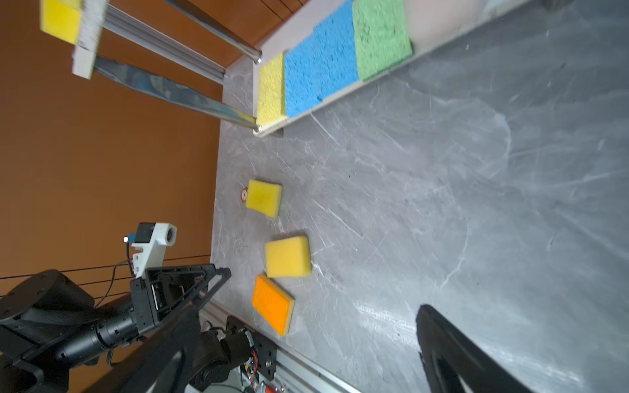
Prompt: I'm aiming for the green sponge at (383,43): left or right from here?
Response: Right

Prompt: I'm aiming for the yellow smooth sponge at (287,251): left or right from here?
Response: Left

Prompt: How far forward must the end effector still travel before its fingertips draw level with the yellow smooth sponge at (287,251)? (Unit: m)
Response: 0.288 m

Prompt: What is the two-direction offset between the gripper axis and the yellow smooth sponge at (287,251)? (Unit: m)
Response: Left 0.037 m / down 0.219 m

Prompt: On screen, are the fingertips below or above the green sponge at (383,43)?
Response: Below

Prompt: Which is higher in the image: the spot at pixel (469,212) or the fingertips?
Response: The spot at pixel (469,212)

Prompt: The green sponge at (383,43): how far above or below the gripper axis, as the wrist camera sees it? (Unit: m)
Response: Up 0.119 m

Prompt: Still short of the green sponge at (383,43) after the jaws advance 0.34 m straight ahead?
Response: No

